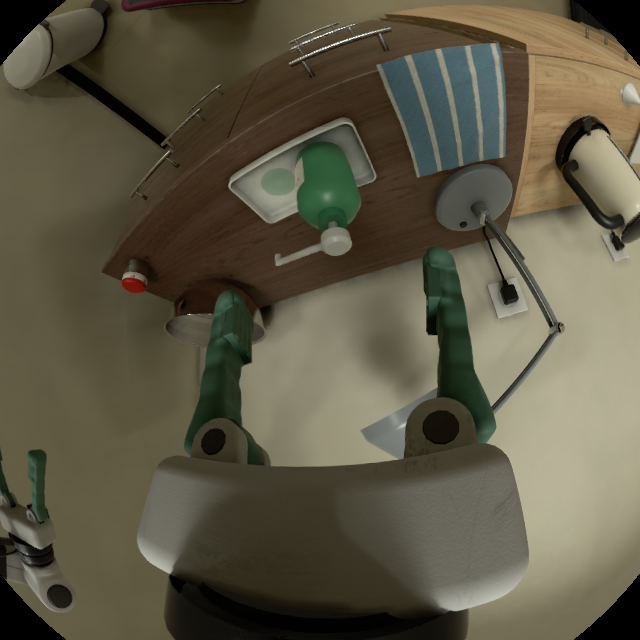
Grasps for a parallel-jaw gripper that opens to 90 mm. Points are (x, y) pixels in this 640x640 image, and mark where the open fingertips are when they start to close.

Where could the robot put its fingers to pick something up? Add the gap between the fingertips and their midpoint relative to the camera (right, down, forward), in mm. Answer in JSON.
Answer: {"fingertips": [[120, 271], [152, 279]], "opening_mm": 81, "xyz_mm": [-403, -98, 430]}

